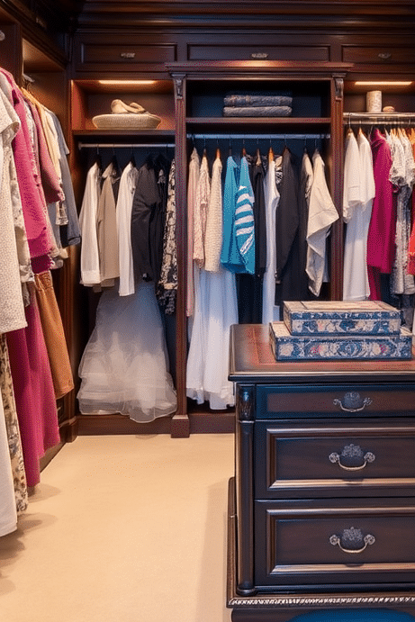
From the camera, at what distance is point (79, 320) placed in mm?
4809

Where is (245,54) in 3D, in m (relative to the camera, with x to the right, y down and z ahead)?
(0.22, -1.54, 4.49)

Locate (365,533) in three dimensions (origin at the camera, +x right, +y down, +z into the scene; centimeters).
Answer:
(47, 64, 238)

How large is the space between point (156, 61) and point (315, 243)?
145 cm

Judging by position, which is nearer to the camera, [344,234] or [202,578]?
[202,578]

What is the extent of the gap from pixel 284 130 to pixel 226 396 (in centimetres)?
164

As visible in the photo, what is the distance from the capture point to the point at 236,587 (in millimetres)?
2452

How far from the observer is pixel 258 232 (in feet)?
14.6

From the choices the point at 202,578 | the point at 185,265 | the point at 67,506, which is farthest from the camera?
the point at 185,265

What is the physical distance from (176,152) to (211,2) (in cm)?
95

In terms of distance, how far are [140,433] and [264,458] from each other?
8.13 feet

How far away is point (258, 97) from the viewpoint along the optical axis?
4.46 m

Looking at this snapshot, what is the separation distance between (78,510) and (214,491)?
23.6 inches

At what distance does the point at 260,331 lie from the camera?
3.05m

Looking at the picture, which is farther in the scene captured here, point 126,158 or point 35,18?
point 126,158

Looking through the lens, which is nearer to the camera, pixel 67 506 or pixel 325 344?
pixel 325 344

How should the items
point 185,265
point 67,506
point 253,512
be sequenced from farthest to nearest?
point 185,265 → point 67,506 → point 253,512

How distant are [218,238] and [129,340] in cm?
87

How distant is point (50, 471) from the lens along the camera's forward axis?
4.14 meters

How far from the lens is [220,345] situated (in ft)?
15.2

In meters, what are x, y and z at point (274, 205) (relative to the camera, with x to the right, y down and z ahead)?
(0.38, -0.61, 4.44)

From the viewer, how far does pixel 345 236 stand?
4.53 metres

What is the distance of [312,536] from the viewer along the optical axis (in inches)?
94.2
